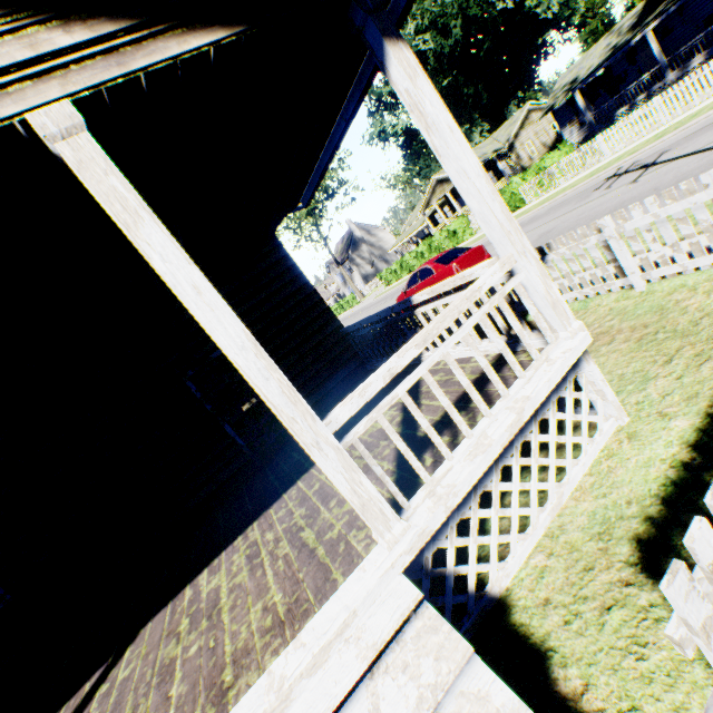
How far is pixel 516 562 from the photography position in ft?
9.84

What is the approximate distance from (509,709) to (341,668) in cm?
91

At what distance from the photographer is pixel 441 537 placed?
9.18 ft

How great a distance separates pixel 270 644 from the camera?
2609mm

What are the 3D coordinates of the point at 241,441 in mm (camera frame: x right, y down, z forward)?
(-2232, 1650, 6902)

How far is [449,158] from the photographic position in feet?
10.2

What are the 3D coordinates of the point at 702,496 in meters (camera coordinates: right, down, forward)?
(2.51, 1.01, 2.58)

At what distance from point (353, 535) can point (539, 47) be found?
92.8 meters

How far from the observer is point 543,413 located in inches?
130

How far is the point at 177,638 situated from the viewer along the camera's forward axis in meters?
3.50

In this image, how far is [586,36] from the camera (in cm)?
7075

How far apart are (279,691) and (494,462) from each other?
2158mm

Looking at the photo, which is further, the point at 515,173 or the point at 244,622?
the point at 515,173

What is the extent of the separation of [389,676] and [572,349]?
2.84m

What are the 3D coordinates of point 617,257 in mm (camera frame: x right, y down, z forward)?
(3893, -1469, 5312)

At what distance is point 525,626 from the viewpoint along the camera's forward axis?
260 centimetres

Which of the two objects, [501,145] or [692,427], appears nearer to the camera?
[692,427]

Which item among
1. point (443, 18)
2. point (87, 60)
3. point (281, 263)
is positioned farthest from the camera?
point (443, 18)

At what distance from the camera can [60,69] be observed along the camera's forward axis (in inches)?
80.0

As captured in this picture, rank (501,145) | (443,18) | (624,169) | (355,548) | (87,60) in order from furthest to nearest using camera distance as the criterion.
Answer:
(443,18) > (501,145) > (624,169) > (355,548) > (87,60)

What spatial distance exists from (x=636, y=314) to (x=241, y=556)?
610cm

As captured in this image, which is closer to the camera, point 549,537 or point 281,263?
point 549,537

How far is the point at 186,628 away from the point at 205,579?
0.68m
